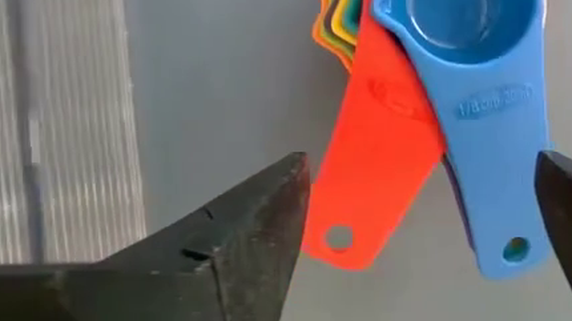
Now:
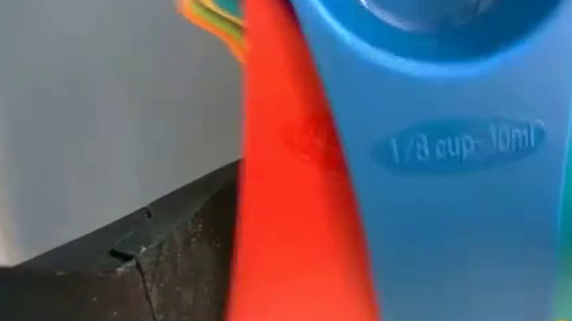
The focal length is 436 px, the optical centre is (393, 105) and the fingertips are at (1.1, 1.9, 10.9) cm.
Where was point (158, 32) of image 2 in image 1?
[268, 49]
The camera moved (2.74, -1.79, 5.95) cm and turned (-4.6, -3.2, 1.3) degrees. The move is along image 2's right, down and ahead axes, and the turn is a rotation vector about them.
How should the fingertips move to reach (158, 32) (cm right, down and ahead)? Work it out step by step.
In image 1: (268, 49)
Lens distortion: small
Without the rotation = (268, 49) rotated by (4.6, 3.2, -1.3) degrees = (291, 17)
Disparity in x = 291 − 158 = 133 px
Pixels from centre = 291 − 393 = -102 px
Depth = (focal length × move right − pixels from centre × move ahead) / disparity = (436 × 2.74 − (-102) × 5.95) / 133 = (1194.64 − (-606.9)) / 133 = 1801.54 / 133 = 13.5 cm
Right of the camera = (x − centre x) × depth / focal length = (158 − 393) × 13.5 / 436 = -7.3 cm
Down from the camera = (y − centre y) × depth / focal length = (32 − 105) × 13.5 / 436 = -2.3 cm
From the fingertips = (right, down, depth) − fingertips = (-7.3, -2.3, 13.5) − (1.1, 1.9, 10.9) = (-8.4, -4.2, 2.6) cm
Would the fingertips close on that exact spot? no
